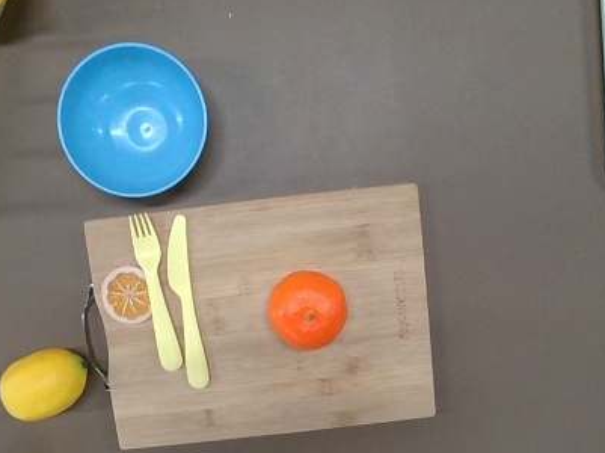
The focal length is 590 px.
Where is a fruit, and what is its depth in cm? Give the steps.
Position in the image: (308, 302)
Edges: (307, 271), (307, 349)
Size in pixels = 349 - 271 = 78 px
Physical size: about 7.3 cm
Distance = focal length * physical size / size in pixels = 590 * 7.3 / 78 = 55.2 cm
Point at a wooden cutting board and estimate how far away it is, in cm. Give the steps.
Position in the image: (358, 237)
Edges: (106, 333), (425, 300)
Size in pixels = sqrt((425 - 106)^2 + (333 - 300)^2) = 321 px
Physical size: about 32.2 cm
Distance = focal length * physical size / size in pixels = 590 * 32.2 / 321 = 59.2 cm
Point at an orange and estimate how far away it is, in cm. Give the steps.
Position in the image: (124, 295)
Edges: (121, 268), (127, 322)
Size in pixels = sqrt((127 - 121)^2 + (322 - 268)^2) = 54 px
Physical size: about 5.4 cm
Distance = focal length * physical size / size in pixels = 590 * 5.4 / 54 = 59.0 cm
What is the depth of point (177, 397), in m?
0.598
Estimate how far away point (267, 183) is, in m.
0.584
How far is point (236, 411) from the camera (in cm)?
60.1
